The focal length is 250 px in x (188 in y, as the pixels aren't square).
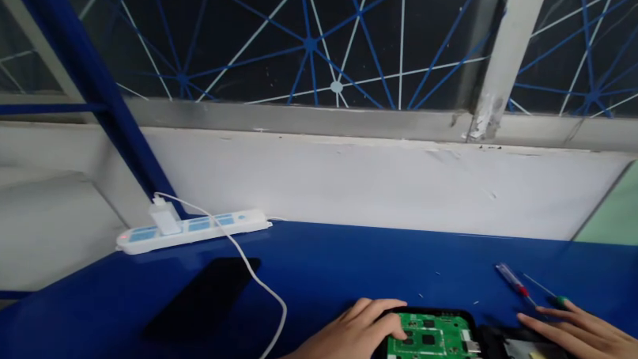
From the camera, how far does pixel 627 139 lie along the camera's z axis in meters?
0.379

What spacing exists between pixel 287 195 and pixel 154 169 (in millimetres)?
270

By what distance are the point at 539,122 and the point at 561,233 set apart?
312 mm

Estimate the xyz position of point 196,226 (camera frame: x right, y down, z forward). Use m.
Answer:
(-0.234, 0.129, 0.554)

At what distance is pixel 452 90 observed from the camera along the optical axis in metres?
0.464

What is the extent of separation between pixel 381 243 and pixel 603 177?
0.469 m

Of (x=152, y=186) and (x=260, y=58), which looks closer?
(x=260, y=58)

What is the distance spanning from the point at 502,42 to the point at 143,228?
76.1 cm

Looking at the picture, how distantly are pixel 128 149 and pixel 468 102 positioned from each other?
65.4 centimetres

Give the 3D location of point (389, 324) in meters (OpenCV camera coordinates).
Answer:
(0.072, 0.206, 0.227)

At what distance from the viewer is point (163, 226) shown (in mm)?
518

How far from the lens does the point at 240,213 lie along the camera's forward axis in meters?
0.589

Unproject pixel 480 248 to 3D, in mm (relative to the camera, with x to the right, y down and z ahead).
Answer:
(381, 211, 495)

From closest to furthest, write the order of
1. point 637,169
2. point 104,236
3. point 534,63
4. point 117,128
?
point 637,169 < point 534,63 < point 117,128 < point 104,236

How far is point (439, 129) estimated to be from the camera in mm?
475

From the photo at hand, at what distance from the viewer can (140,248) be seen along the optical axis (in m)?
0.508

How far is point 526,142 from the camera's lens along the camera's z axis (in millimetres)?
461

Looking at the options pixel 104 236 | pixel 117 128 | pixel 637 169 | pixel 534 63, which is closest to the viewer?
pixel 637 169

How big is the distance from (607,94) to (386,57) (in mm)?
429

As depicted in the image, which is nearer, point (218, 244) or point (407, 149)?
point (407, 149)

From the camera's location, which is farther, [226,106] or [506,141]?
[226,106]

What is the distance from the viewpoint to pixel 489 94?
42.0 cm

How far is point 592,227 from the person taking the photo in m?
0.374
